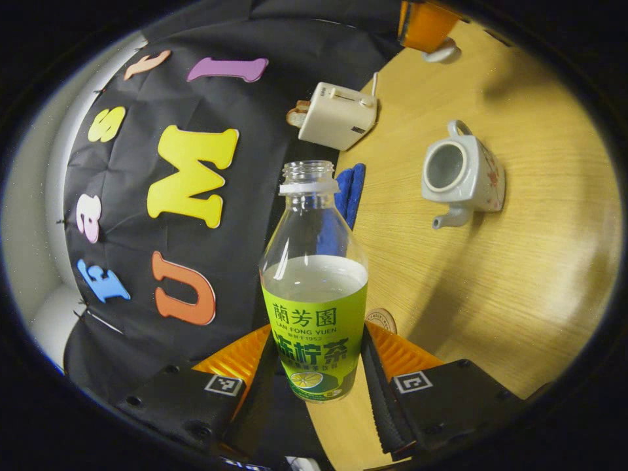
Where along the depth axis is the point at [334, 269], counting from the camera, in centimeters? 9 cm
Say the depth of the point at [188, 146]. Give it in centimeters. 51 cm
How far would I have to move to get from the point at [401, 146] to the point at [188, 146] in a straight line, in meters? 0.60 m
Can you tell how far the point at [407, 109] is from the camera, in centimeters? 26 cm
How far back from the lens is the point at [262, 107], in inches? 21 in
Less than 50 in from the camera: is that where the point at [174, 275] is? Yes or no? Yes
